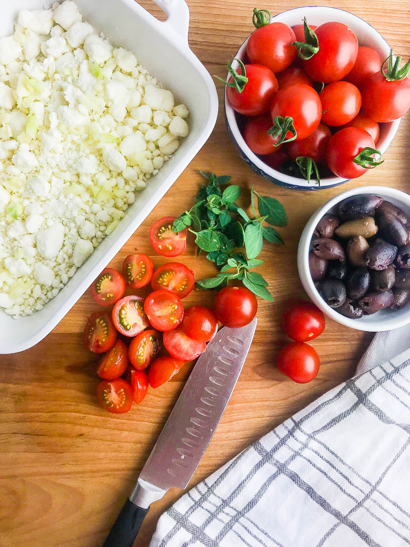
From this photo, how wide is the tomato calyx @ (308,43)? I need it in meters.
~0.016 meters

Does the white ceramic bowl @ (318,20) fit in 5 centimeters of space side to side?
nope

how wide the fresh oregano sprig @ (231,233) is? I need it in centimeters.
~6.4 centimeters

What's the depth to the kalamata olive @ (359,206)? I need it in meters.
~0.409 meters

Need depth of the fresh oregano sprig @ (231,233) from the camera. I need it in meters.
~0.436 meters

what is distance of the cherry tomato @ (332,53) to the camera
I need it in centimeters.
~37.3 centimeters

